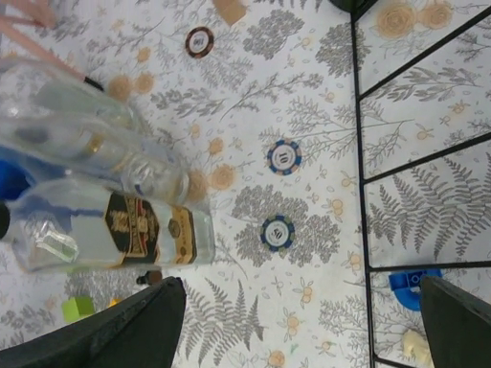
**What is the separation between the fingertips and the poker chip located at x=283, y=157? Report lengths in cm. Use a full sentence.**
The separation between the fingertips and the poker chip located at x=283, y=157 measures 32.2 cm.

